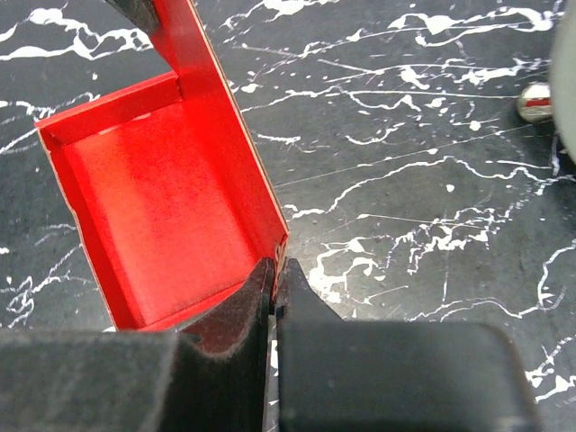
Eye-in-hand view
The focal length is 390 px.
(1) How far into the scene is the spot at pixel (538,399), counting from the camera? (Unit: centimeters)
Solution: 22.4 cm
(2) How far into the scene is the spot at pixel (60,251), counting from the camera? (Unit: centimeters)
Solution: 23.4 cm
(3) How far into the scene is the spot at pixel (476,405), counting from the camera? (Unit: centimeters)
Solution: 2.9 cm
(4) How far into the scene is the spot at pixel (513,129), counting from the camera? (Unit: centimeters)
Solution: 26.0 cm
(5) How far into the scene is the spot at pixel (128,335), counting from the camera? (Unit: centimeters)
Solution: 3.3 cm
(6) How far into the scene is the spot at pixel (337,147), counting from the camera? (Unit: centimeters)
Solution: 25.3 cm
